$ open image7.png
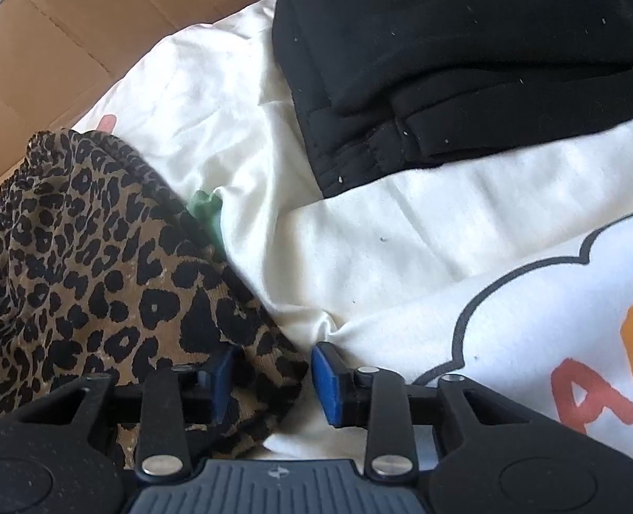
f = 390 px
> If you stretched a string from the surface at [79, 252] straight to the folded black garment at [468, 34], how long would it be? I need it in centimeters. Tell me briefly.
Roughly 28.3 cm in a straight line.
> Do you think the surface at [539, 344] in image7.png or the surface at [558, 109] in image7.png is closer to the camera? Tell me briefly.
The surface at [539, 344] in image7.png sits closer.
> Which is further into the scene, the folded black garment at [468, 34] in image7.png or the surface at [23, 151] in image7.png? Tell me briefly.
The surface at [23, 151] in image7.png, I'd say.
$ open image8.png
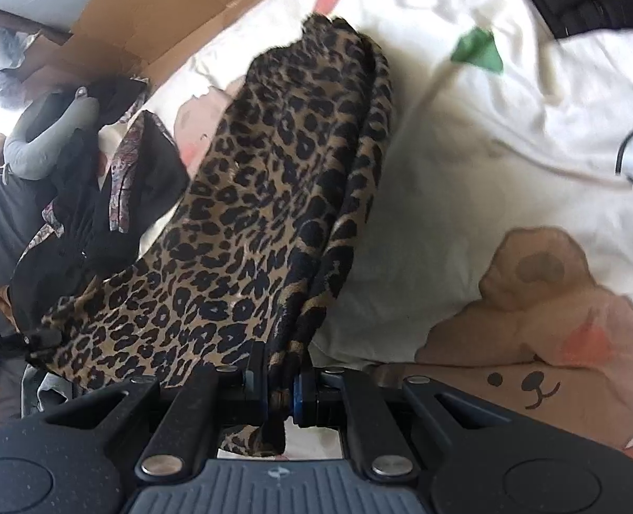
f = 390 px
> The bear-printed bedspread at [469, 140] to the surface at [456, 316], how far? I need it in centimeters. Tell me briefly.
Somewhere around 14.0 cm.
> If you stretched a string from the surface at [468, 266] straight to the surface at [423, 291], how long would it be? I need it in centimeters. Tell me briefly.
About 4.2 cm apart.
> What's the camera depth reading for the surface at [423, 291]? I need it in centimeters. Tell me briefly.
30.2 cm, roughly.
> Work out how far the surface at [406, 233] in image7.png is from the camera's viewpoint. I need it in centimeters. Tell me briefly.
Roughly 17.6 cm from the viewpoint.
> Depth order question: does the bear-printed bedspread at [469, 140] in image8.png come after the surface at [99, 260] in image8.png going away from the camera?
No
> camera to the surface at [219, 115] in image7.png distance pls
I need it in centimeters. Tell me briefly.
27.5 cm, roughly.
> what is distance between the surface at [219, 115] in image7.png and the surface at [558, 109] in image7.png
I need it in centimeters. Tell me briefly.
Roughly 23.0 cm in a straight line.
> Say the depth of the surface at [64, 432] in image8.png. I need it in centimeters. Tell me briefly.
Somewhere near 5.6 cm.
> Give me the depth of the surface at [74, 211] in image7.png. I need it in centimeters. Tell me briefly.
Roughly 27.7 cm from the viewpoint.
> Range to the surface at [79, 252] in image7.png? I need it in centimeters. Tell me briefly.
I'd say 24.6 cm.
